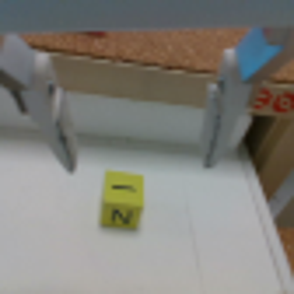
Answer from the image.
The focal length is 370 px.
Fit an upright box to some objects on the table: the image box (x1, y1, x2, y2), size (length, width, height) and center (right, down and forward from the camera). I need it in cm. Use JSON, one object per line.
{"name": "yellow cube", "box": [102, 172, 144, 228], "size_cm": [3.5, 3.5, 3.4], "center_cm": [-2.3, 4.7, 32.5]}

